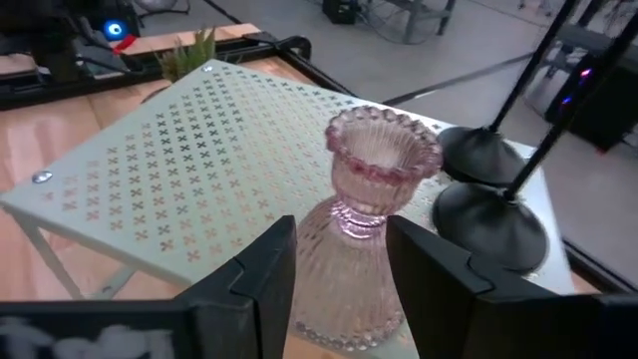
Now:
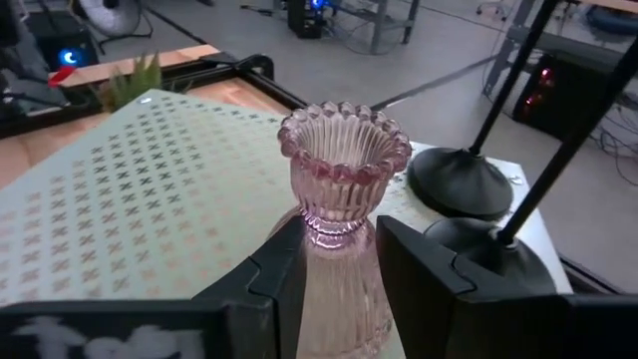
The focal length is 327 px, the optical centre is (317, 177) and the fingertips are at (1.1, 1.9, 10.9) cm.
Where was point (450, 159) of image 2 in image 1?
[470, 135]
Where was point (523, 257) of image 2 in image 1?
[524, 213]
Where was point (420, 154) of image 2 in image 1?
[445, 130]
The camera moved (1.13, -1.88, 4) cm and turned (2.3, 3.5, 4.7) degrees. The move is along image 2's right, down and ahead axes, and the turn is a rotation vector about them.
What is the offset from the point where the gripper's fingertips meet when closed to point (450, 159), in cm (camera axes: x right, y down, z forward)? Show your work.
Match in image 1: (470, 135)
Lens distortion: small
With the camera's turn undone = (470, 135) rotated by (-2.3, -3.5, -4.7) degrees = (442, 138)
Disparity in y = 138 - 159 = -21 px
Pixels from centre = 138 - 177 = -39 px
Depth = (focal length × move down - pixels from centre × move ahead) / disparity = (327 × (-1.88) - (-39) × 4) / (-21) = (-614.76 - (-156)) / (-21) = -458.76 / (-21) = 21.8 cm
Right of the camera = (x - centre x) × depth / focal length = (450 - 317) × 21.8 / 327 = 8.9 cm
Down from the camera = (y - centre y) × depth / focal length = (159 - 177) × 21.8 / 327 = -1.2 cm
Offset = (right, down, depth) - fingertips = (8.9, -1.2, 21.8) - (1.1, 1.9, 10.9) = (7.8, -3.1, 10.9) cm
Would the fingertips close on that exact spot? no
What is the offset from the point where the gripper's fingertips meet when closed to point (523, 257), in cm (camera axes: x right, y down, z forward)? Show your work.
Match in image 1: (524, 213)
Lens distortion: small
With the camera's turn undone = (524, 213) rotated by (-2.3, -3.5, -4.7) degrees = (500, 209)
Disparity in y = 209 - 257 = -48 px
Pixels from centre = 209 - 177 = 32 px
Depth = (focal length × move down - pixels from centre × move ahead) / disparity = (327 × (-1.88) - 32 × 4) / (-48) = (-614.76 - 128) / (-48) = -742.76 / (-48) = 15.5 cm
Right of the camera ≈ 9.9 cm
Down from the camera ≈ 3.9 cm
Offset = (right, down, depth) - fingertips = (9.9, 3.9, 15.5) - (1.1, 1.9, 10.9) = (8.8, 2.0, 4.6) cm
Would the fingertips close on that exact spot? no
